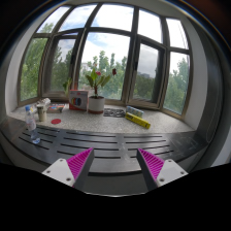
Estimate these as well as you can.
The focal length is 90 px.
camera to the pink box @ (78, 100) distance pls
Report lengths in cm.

87 centimeters

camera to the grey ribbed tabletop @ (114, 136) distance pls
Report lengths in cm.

57 centimeters

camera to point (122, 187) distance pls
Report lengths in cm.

71 centimeters

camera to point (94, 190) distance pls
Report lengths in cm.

69 centimeters

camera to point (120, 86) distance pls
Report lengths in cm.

122 centimeters

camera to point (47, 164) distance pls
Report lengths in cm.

27 centimeters

